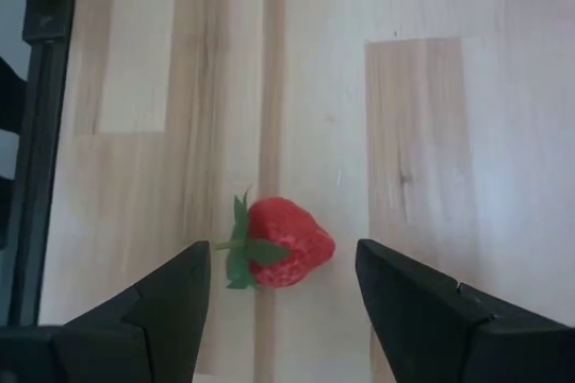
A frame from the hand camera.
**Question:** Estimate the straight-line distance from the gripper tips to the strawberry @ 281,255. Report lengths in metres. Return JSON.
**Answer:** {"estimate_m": 0.002}

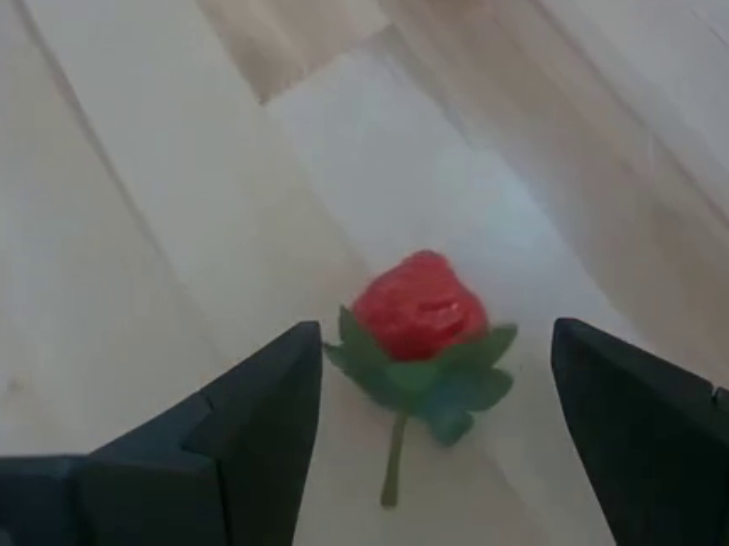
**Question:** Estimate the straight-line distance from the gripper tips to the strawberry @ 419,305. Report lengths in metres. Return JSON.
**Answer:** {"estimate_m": 0.009}

